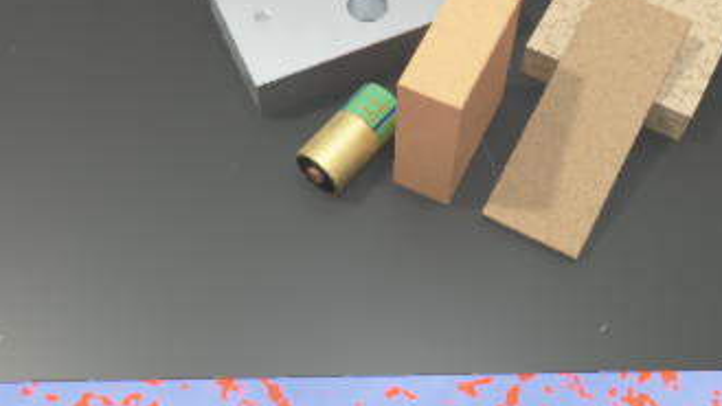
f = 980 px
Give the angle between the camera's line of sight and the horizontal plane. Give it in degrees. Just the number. 63
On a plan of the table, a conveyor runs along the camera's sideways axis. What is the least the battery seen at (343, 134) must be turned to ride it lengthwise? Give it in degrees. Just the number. 50
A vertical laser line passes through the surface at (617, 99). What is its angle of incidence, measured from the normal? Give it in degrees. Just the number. 14
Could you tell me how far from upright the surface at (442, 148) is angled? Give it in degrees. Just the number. 0
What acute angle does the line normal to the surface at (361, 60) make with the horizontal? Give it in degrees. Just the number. 1
